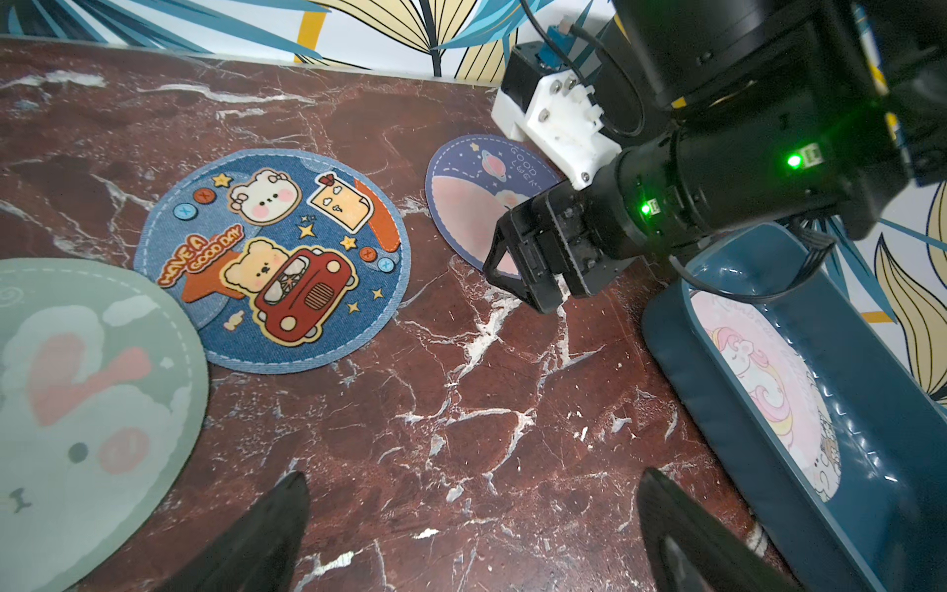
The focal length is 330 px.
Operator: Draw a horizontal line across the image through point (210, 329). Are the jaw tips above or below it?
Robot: below
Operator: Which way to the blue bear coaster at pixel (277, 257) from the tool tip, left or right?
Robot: left
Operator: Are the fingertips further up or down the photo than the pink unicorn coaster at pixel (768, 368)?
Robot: down
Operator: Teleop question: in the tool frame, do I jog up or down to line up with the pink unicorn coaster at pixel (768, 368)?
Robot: down
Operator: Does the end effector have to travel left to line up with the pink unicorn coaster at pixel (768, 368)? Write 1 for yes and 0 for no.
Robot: 0
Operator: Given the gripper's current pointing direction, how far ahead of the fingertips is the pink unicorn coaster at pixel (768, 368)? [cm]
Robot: 22.5
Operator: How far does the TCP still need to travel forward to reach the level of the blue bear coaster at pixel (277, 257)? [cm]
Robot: 17.1
